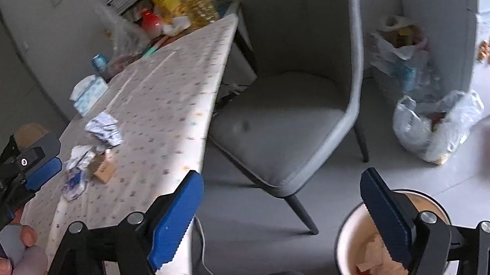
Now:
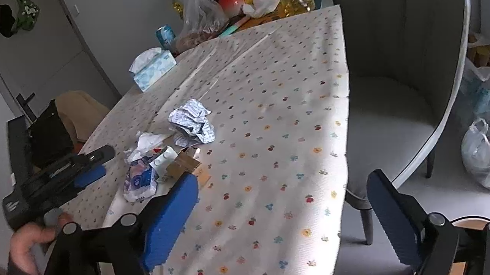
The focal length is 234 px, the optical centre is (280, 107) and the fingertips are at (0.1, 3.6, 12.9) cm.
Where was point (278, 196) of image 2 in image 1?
[149, 173]
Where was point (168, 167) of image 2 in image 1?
[90, 167]
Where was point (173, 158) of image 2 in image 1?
[93, 160]
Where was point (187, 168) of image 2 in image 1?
[98, 164]
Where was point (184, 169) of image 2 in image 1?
[97, 166]
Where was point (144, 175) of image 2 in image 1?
[76, 176]
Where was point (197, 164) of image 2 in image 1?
[103, 159]
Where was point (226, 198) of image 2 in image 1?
[122, 181]
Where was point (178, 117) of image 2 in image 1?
[92, 127]
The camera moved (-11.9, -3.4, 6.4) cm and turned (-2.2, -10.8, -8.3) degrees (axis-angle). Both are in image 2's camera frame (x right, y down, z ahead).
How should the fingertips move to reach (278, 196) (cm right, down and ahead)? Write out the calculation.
Match in image 1: (149, 173)
Lens distortion: too large to triangulate
Estimated depth ≈ 20.8 cm
Right of the camera ≈ -0.2 cm
Down from the camera ≈ 8.4 cm
Offset = (right, down, depth) - fingertips = (-0.2, 8.4, 20.8) - (0.1, 3.6, 12.9) = (-0.3, 4.8, 7.9) cm
Between the fingers? no
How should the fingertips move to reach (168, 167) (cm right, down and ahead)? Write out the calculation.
Match in image 1: (90, 167)
Lens distortion: too large to triangulate
Estimated depth ≈ 25.5 cm
Right of the camera ≈ -13.7 cm
Down from the camera ≈ 7.3 cm
Offset = (right, down, depth) - fingertips = (-13.7, 7.3, 25.5) - (0.1, 3.6, 12.9) = (-13.8, 3.7, 12.6) cm
Between the fingers? no
